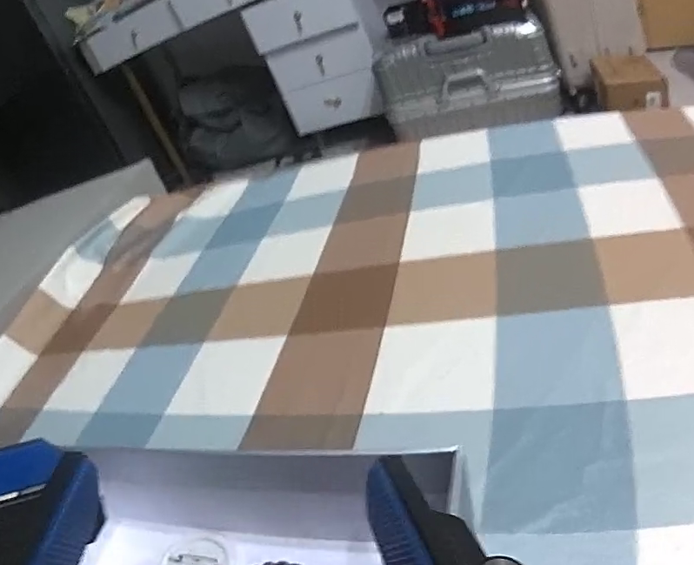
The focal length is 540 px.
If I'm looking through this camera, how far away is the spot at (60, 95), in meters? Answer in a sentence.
Seen from the camera, the spot at (60, 95) lies at a depth of 1.727m.
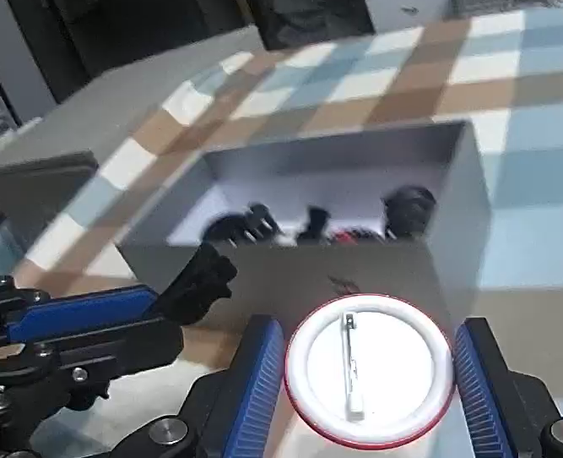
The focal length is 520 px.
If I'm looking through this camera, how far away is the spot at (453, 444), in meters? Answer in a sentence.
Seen from the camera, the spot at (453, 444) lies at a depth of 0.179m.
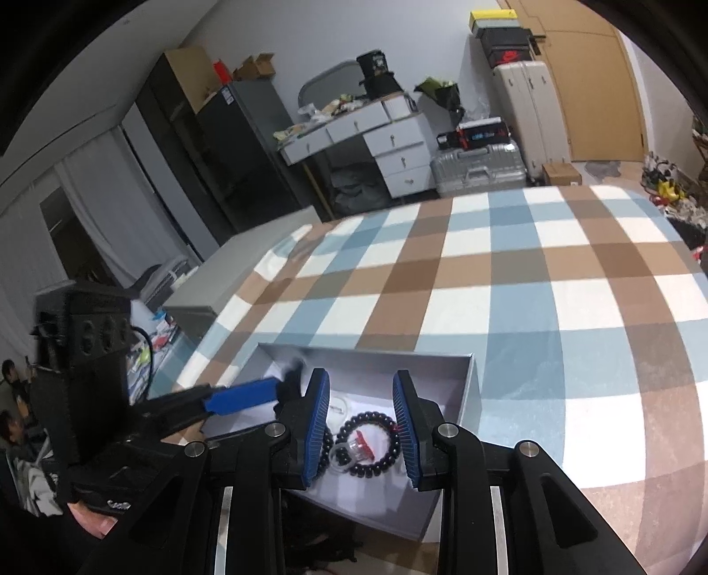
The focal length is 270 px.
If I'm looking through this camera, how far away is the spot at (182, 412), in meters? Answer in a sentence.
Seen from the camera, the spot at (182, 412) lies at a depth of 0.142m.
